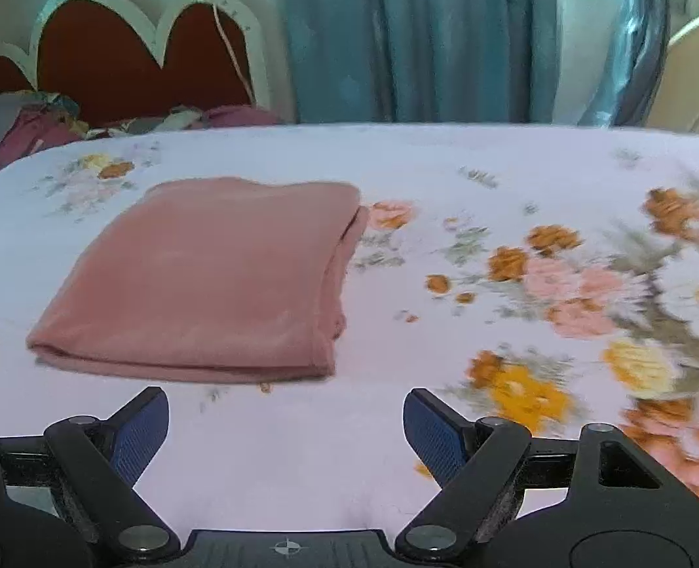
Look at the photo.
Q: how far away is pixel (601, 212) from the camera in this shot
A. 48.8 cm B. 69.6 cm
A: A
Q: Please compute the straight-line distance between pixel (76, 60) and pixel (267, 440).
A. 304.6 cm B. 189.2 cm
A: B
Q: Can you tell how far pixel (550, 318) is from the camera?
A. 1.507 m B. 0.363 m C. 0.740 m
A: B
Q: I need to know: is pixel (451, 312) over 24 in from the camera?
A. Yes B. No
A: B
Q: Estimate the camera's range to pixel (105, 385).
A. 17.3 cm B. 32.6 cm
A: B
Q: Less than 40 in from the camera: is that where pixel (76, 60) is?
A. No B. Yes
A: A
